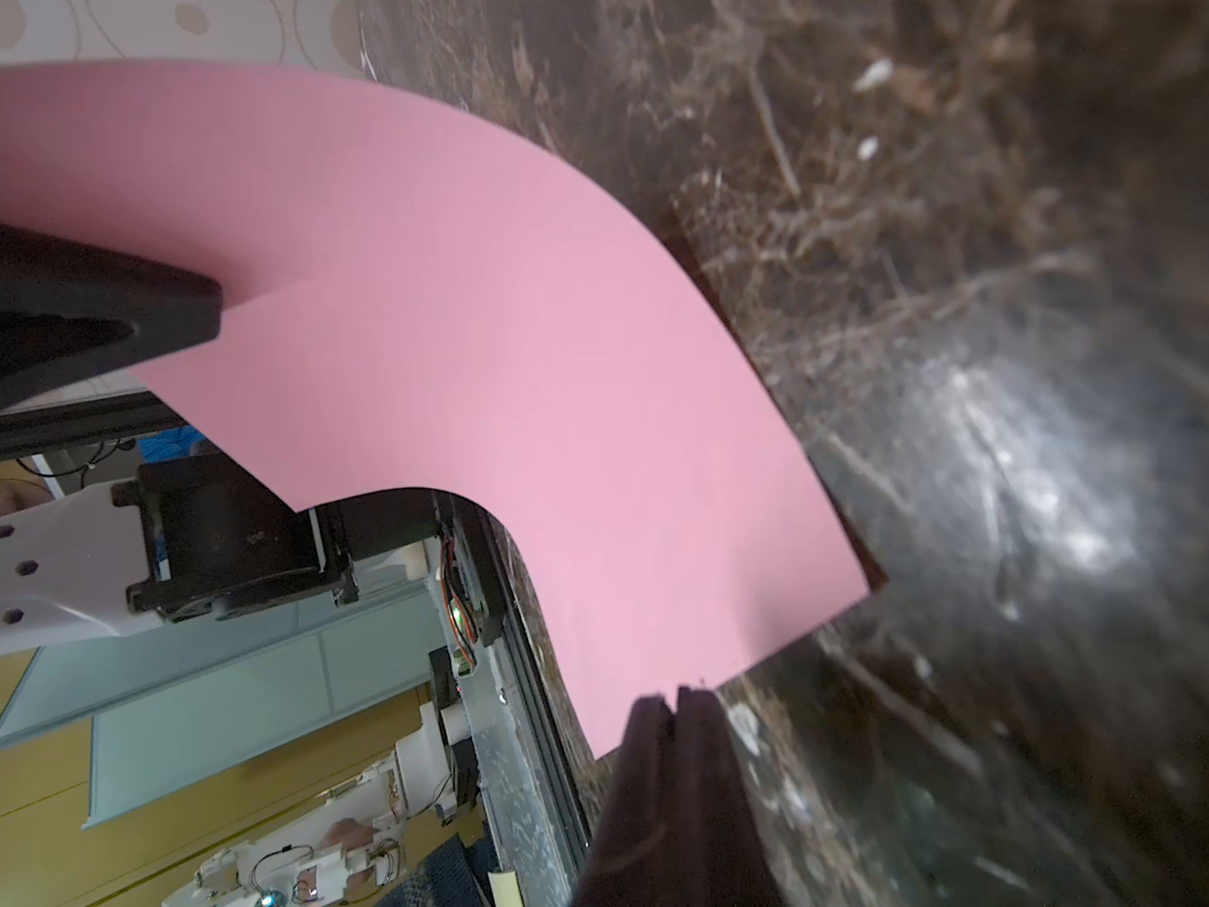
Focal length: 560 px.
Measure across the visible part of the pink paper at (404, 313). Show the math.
Real size ≈ 12.4 cm
Edge pixels: (104, 64), (795, 637)
Size in the image = √((795 − 104)² + (637 − 64)²) = 898 px
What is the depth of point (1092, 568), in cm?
4.9
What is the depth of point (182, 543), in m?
0.251
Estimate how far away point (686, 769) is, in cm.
7.5
